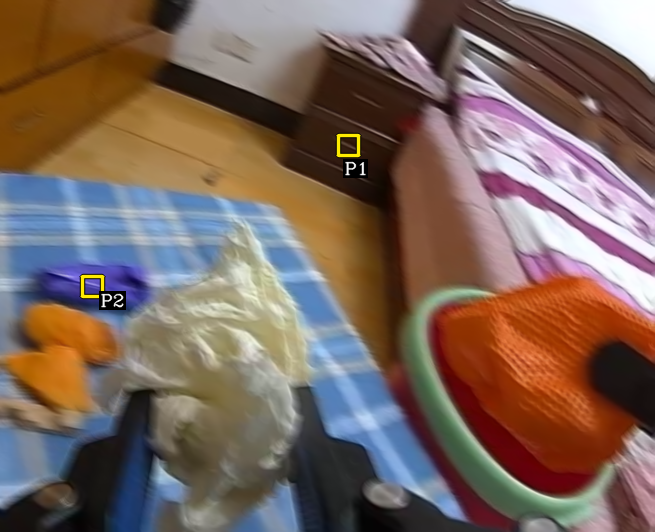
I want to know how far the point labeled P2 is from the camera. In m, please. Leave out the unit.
0.30
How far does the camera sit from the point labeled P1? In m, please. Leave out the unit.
1.96
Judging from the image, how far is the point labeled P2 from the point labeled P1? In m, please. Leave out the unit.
1.74
